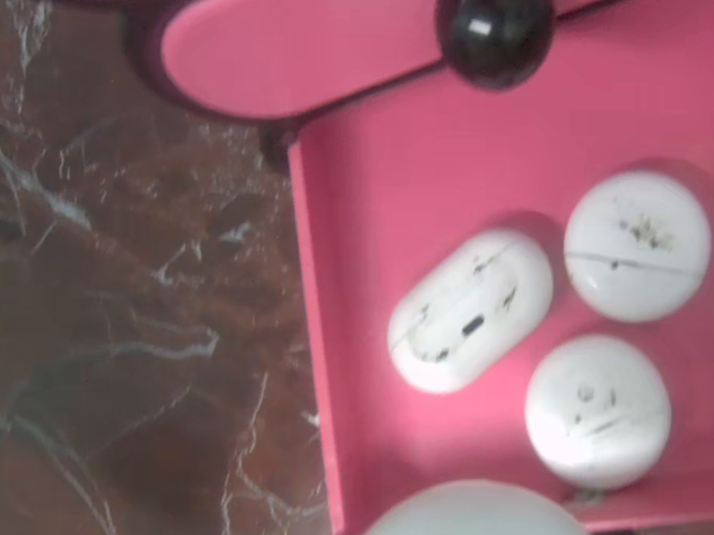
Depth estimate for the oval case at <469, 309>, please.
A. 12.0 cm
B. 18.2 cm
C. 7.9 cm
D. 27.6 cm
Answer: B
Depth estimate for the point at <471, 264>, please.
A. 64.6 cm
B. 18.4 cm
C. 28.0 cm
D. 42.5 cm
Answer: B
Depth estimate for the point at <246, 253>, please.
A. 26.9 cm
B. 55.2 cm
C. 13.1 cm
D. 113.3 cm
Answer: A
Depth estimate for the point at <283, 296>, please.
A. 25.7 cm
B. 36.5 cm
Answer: A
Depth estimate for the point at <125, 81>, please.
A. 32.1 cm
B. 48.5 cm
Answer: A
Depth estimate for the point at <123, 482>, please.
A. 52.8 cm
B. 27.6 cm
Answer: B
